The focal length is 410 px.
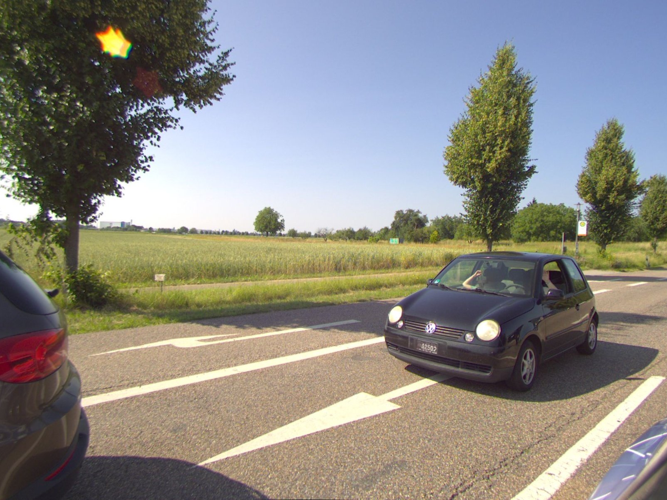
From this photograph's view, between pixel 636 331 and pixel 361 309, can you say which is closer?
pixel 636 331

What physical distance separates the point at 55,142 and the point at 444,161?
18815mm

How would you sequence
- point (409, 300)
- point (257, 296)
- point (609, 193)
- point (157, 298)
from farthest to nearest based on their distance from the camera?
point (609, 193), point (257, 296), point (157, 298), point (409, 300)

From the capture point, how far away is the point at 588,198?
112 feet

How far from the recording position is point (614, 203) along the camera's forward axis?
113 feet

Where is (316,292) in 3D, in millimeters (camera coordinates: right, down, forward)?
(-563, 1315, 13318)

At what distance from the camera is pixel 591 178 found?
35.3 meters

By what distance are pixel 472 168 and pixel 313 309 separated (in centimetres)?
1414

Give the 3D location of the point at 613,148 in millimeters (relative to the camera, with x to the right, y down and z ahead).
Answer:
(22186, -7711, 34311)

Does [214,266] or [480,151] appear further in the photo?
[480,151]

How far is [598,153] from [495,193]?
2041 cm

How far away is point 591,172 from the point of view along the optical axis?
119 feet

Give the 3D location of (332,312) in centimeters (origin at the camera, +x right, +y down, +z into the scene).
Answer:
(-4, 134, 919)

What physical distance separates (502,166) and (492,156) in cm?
62

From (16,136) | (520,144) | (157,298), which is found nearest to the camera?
(16,136)

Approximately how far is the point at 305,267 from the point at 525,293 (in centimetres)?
1562

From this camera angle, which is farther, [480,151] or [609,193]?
[609,193]

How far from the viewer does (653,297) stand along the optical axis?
13.0 m

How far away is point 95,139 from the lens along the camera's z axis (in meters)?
7.87

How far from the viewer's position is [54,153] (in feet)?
24.6

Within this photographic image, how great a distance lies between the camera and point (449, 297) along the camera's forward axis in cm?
501

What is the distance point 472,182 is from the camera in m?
21.2

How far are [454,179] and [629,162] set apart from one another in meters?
20.5
